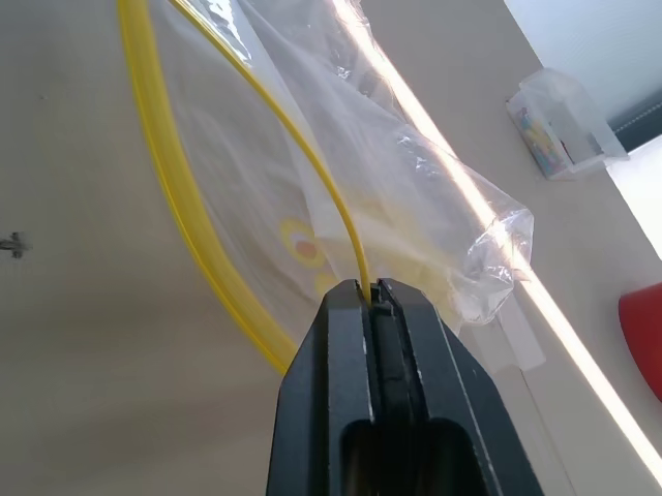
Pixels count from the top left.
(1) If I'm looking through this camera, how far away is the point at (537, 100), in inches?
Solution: The depth is 15 in.
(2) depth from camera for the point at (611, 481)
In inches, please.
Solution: About 9 in from the camera.
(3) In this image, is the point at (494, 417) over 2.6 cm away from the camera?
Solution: yes
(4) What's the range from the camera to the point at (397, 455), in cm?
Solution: Approximately 6 cm.
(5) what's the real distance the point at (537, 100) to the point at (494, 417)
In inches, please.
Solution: Around 16 in, point to point.
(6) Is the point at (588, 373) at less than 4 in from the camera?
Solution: no
